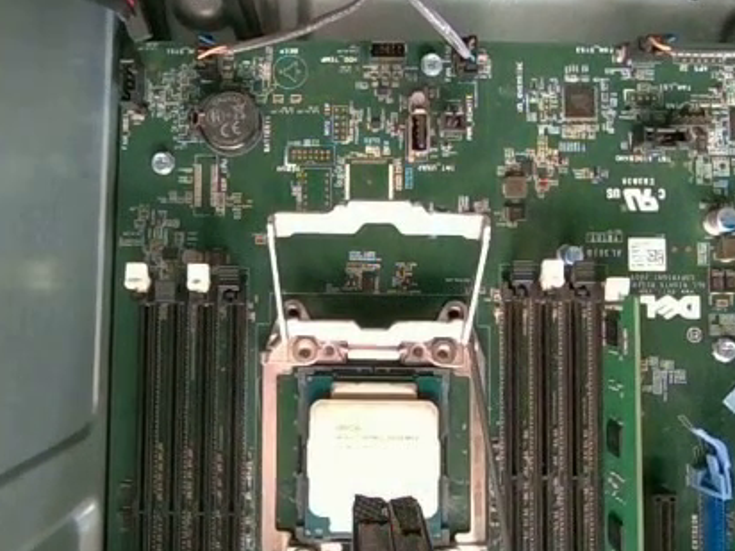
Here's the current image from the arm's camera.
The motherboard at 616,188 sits 246 millimetres from the camera.
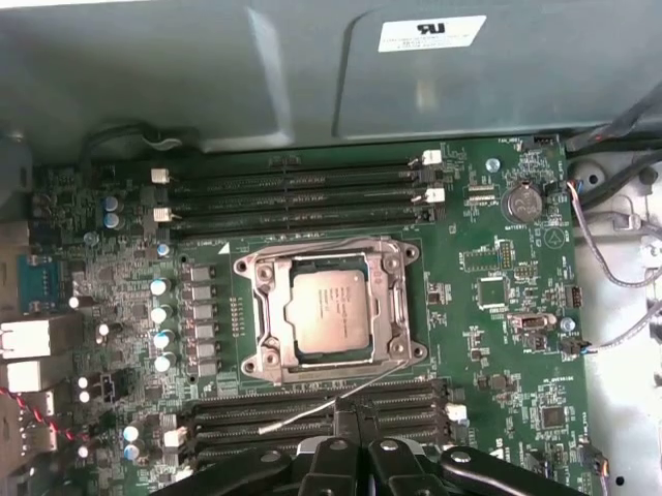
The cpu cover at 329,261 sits 227 millimetres from the camera.
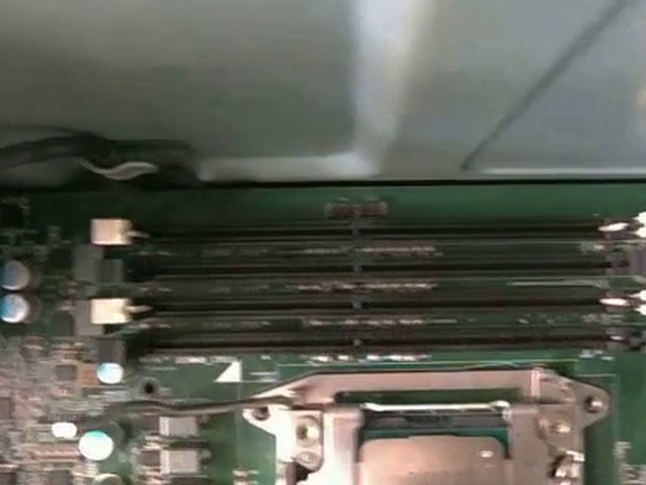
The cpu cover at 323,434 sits 165 millimetres from the camera.
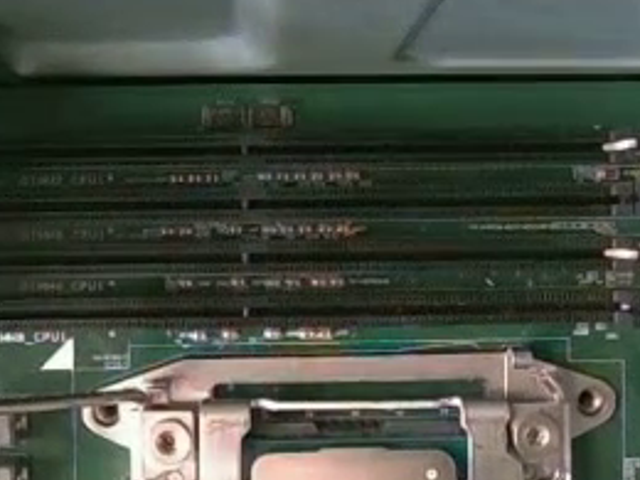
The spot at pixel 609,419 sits 193 millimetres from the camera.
